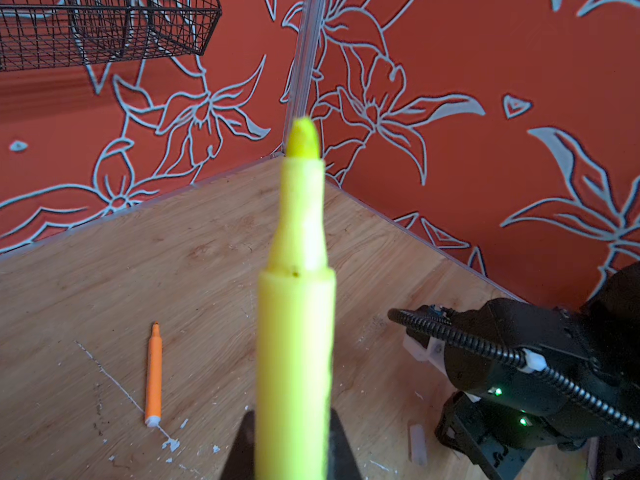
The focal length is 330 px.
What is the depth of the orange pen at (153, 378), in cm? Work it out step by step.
Physical span ≈ 11.7 cm
Edge pixels: (152, 426), (155, 322)
Apparent span = √((155 - 152)² + (426 - 322)²) = 104 px
Depth = focal length · physical span / apparent span = 330 · 11.7 / 104 = 37.1 cm
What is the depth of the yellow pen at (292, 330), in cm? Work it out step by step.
Physical span ≈ 1.4 cm
Edge pixels: (257, 330), (333, 332)
Apparent span = √((333 - 257)² + (332 - 330)²) = 76 px
Depth = focal length · physical span / apparent span = 330 · 1.4 / 76 = 6.1 cm
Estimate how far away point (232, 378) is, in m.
0.401
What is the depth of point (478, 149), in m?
0.608
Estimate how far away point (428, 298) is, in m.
0.550
